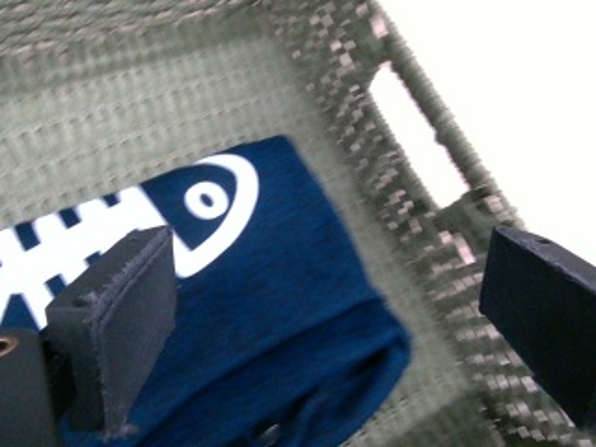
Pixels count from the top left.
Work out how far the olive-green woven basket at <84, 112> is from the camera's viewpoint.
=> 10.8 inches
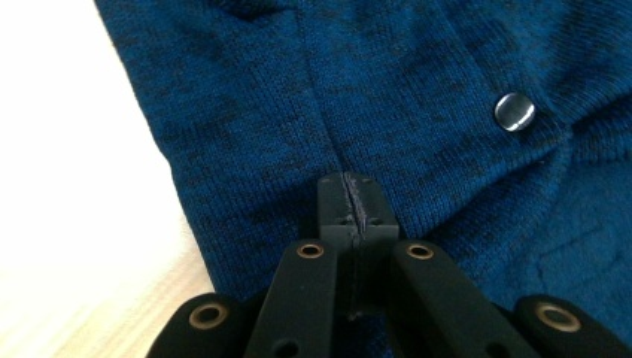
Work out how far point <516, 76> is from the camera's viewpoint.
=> 5.2 inches
